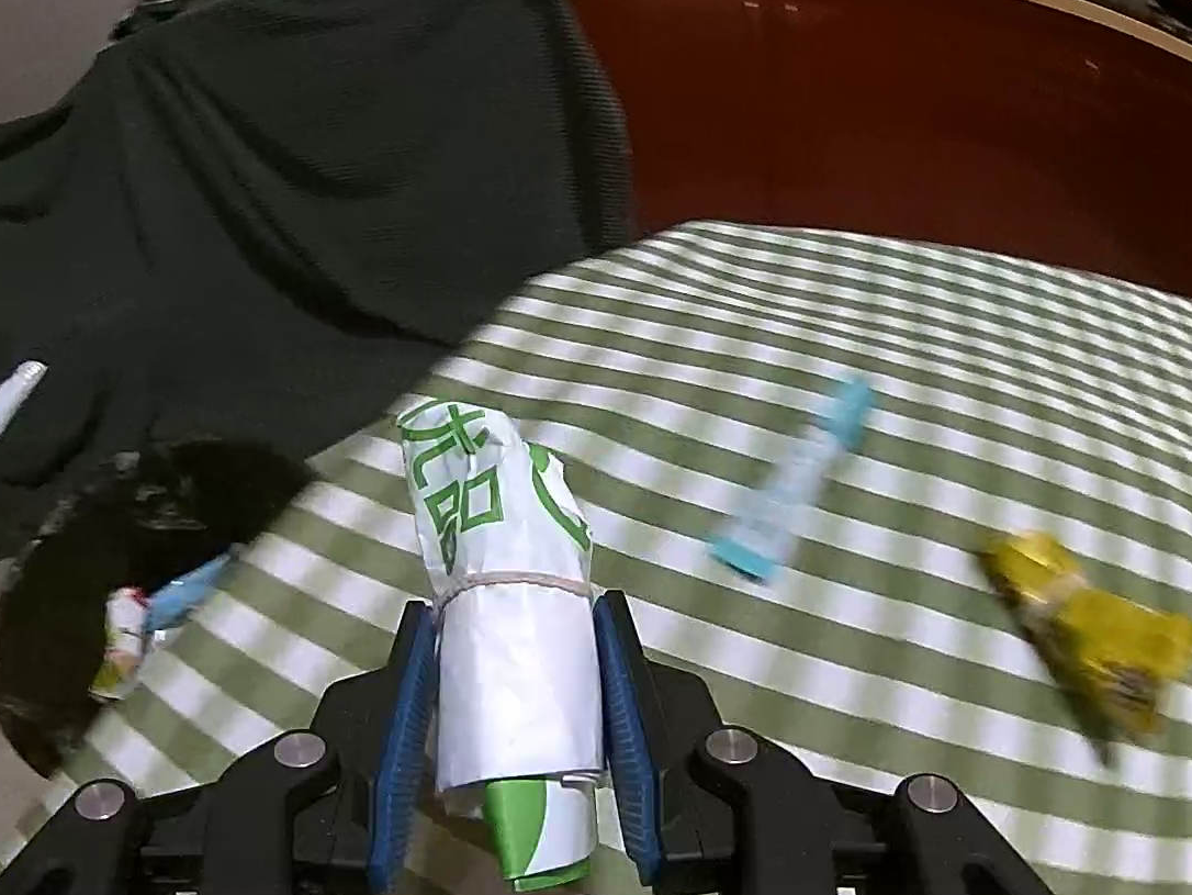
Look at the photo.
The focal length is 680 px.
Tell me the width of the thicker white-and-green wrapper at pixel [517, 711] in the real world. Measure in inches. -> 1.0 in
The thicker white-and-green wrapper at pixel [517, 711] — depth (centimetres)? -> 9.3 cm
